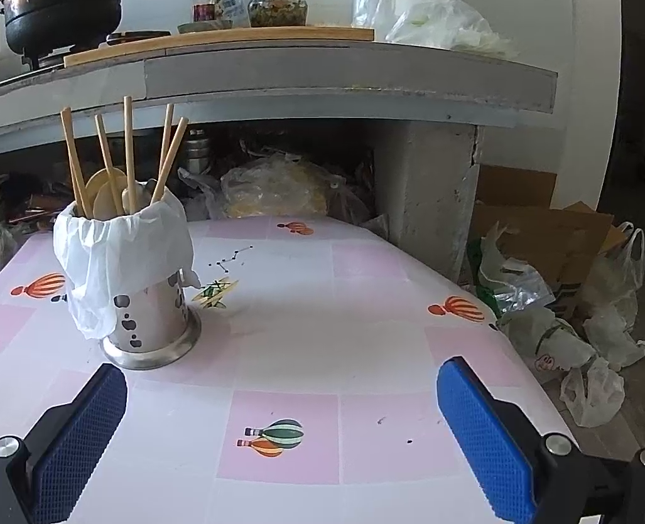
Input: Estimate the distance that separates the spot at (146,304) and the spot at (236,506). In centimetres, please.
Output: Straight line: 20.2 cm.
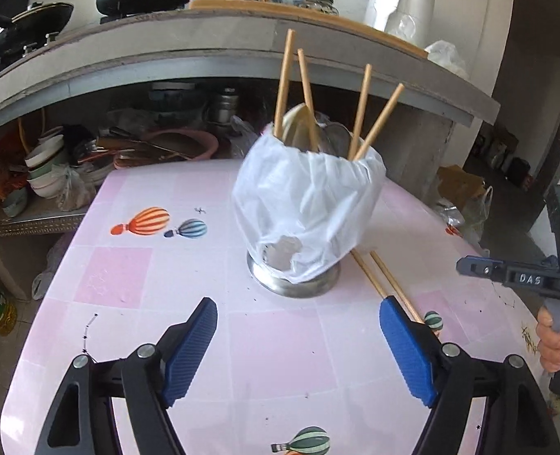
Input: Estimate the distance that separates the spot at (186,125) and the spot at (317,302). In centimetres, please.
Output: Straight line: 72.5 cm.
